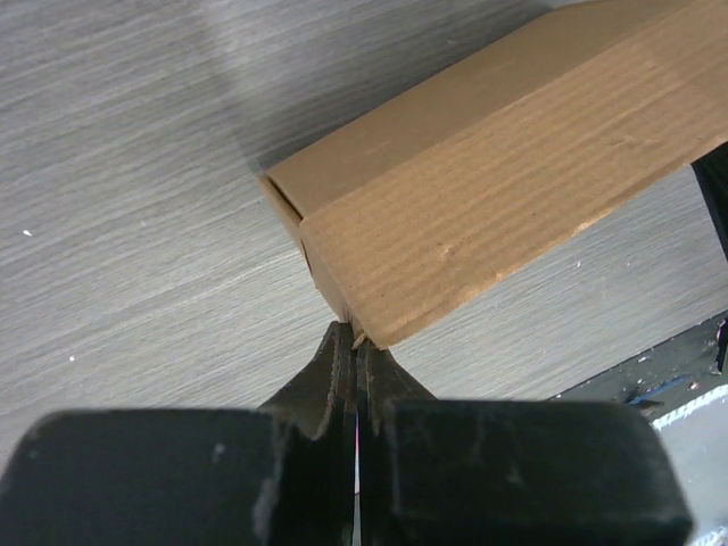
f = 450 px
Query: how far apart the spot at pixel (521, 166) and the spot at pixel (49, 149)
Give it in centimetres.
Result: 19.5
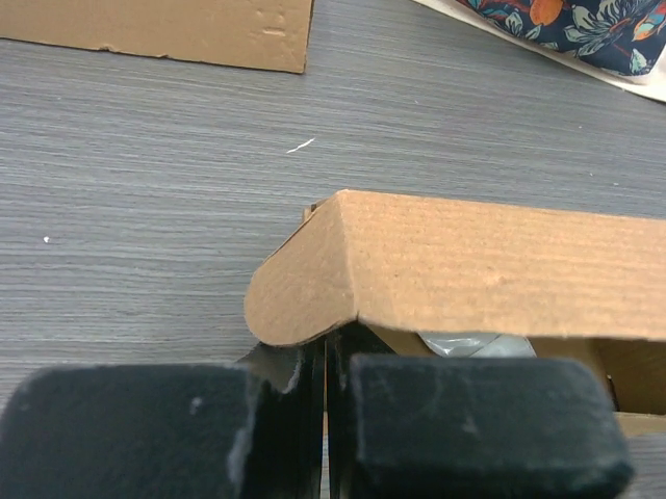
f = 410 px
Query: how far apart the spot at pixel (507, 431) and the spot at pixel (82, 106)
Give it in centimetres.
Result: 30.5
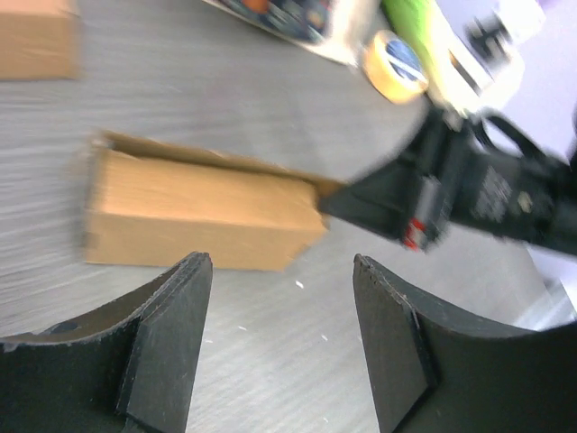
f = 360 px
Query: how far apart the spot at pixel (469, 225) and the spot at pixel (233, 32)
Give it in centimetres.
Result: 37.7
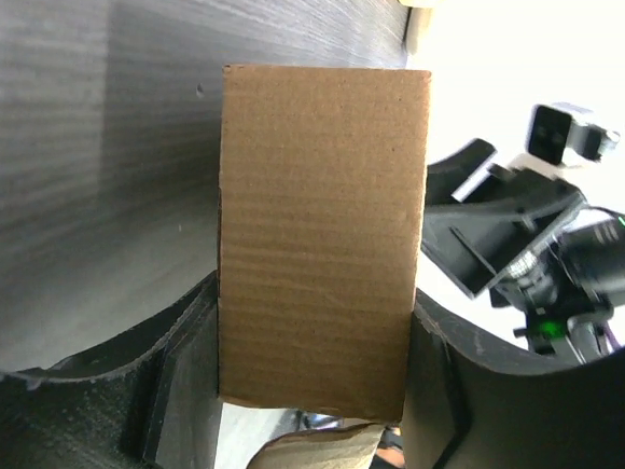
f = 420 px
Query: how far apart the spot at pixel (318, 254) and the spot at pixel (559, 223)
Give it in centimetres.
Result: 23.3
